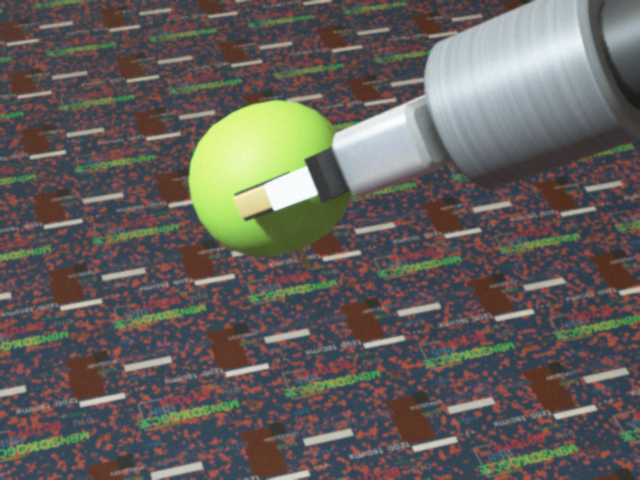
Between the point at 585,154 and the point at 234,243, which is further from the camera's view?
the point at 234,243

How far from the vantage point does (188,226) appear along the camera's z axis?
2.209 meters

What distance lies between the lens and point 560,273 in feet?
6.930

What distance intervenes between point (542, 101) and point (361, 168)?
78 millimetres

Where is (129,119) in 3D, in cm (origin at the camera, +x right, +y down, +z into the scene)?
(-38.6, -24.4, 248.1)

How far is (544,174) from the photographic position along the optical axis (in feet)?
7.678

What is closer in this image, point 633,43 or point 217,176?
point 633,43

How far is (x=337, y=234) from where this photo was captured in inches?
86.34

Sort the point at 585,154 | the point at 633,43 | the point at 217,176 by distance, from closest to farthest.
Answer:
the point at 633,43 → the point at 585,154 → the point at 217,176

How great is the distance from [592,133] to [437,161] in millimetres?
61

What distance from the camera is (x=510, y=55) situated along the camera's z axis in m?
0.470

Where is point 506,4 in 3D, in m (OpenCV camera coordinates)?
(0.437, -0.552, 2.873)

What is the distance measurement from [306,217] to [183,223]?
1.689 meters

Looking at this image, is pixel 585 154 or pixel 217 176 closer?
pixel 585 154

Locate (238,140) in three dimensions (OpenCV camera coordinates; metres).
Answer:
(-0.036, -0.044, 0.540)

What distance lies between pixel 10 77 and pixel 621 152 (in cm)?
127.7

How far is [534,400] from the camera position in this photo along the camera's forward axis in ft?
6.158

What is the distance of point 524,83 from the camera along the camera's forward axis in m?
0.466

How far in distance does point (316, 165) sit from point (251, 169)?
52mm

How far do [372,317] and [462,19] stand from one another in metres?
1.044

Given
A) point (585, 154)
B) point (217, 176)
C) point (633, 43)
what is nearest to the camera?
point (633, 43)

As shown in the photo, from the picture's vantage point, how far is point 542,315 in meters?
2.028

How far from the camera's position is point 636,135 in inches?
18.54
